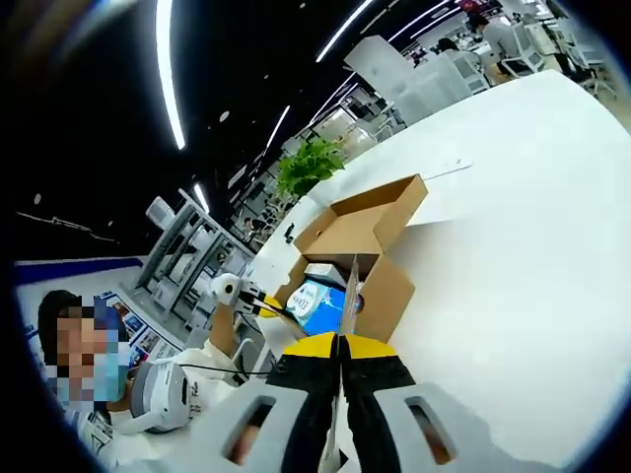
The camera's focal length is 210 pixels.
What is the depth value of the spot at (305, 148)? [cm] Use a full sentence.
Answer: The camera sees the spot at (305, 148) at a depth of 87.0 centimetres.
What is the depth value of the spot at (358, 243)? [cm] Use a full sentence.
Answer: The camera sees the spot at (358, 243) at a depth of 33.5 centimetres.
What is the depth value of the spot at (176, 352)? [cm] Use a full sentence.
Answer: The camera sees the spot at (176, 352) at a depth of 143.9 centimetres.
